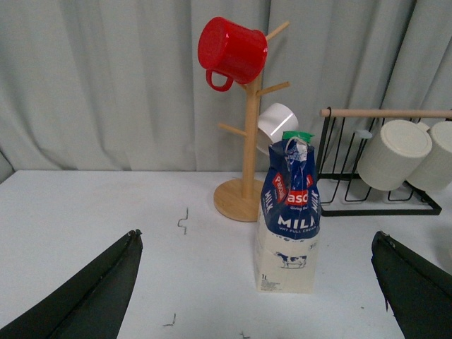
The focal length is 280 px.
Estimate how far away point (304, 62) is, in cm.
47.6
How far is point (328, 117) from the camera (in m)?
0.473
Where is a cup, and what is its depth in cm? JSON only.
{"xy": [231, 49], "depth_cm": 34.3}
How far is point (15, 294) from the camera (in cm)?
36.6
